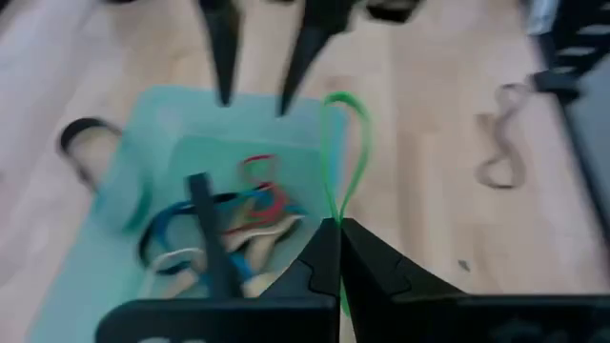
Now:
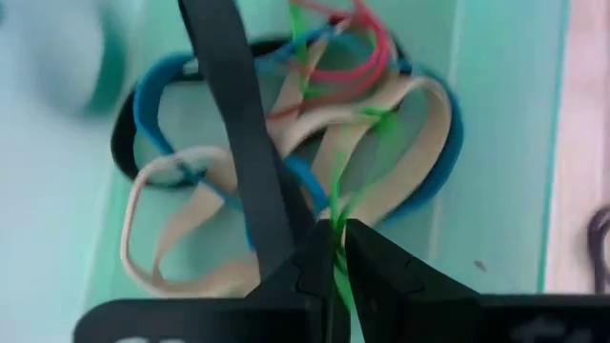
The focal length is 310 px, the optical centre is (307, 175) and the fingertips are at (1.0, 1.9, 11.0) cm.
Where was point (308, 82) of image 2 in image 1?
[245, 216]
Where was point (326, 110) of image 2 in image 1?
[253, 230]
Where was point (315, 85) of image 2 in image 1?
[248, 218]
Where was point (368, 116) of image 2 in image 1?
[275, 233]
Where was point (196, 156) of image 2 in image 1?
[184, 254]
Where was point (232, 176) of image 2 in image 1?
[204, 263]
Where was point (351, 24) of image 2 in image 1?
[269, 189]
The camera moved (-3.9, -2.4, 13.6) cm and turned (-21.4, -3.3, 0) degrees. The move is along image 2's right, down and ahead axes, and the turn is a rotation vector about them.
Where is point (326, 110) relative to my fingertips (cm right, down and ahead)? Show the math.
In image 1: (253, 230)
Lens distortion: small
Without the rotation = (253, 230) rotated by (21.4, 3.3, 0) degrees = (271, 113)
Parallax in x = 271 - 326 = -55 px
Pixels from centre = 271 - 307 = -36 px
Depth = (focal length × move right - pixels from centre × move ahead) / parallax = (310 × (-3.9) - (-36) × 13.6) / (-55) = (-1209 - (-489.6)) / (-55) = -719.4 / (-55) = 13.1 cm
Right of the camera = (x - centre x) × depth / focal length = (326 - 307) × 13.1 / 310 = 0.8 cm
Down from the camera = (y - centre y) × depth / focal length = (110 - 175) × 13.1 / 310 = -2.7 cm
From the fingertips = (right, down, depth) - fingertips = (0.8, -2.7, 13.1) - (1.0, 1.9, 11.0) = (-0.2, -4.6, 2.1) cm
Between the fingers? no
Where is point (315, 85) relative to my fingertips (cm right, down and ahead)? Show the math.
In image 1: (248, 218)
Lens distortion: small
Without the rotation = (248, 218) rotated by (21.4, 3.3, 0) degrees = (266, 101)
Parallax in x = 266 - 315 = -49 px
Pixels from centre = 266 - 307 = -41 px
Depth = (focal length × move right - pixels from centre × move ahead) / parallax = (310 × (-3.9) - (-41) × 13.6) / (-49) = (-1209 - (-557.6)) / (-49) = -651.4 / (-49) = 13.3 cm
Right of the camera = (x - centre x) × depth / focal length = (315 - 307) × 13.3 / 310 = 0.3 cm
Down from the camera = (y - centre y) × depth / focal length = (85 - 175) × 13.3 / 310 = -3.9 cm
From the fingertips = (right, down, depth) - fingertips = (0.3, -3.9, 13.3) - (1.0, 1.9, 11.0) = (-0.7, -5.8, 2.3) cm
Between the fingers? no
